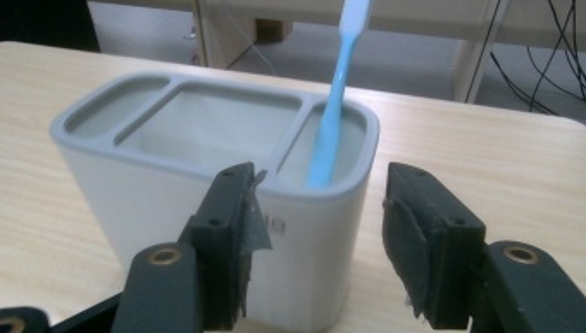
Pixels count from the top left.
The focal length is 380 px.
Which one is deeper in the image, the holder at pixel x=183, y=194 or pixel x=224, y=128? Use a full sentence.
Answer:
Ranking pixel x=224, y=128 and the holder at pixel x=183, y=194 by depth, the farther comes out as pixel x=224, y=128.
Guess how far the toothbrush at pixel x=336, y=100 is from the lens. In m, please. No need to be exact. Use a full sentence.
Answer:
The distance between the lens and the toothbrush at pixel x=336, y=100 is 0.18 meters.
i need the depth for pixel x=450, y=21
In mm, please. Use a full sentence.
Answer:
Measured from the camera, pixel x=450, y=21 is 1346 millimeters away.
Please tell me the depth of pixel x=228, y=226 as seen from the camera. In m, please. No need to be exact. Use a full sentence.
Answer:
The distance from the camera to pixel x=228, y=226 is 0.07 meters.
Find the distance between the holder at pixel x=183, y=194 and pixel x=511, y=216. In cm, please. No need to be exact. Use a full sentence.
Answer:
The Euclidean distance from the holder at pixel x=183, y=194 to pixel x=511, y=216 measures 24 centimeters.
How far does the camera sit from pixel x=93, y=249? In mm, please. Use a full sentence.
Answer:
Pixel x=93, y=249 sits 255 millimeters from the camera.
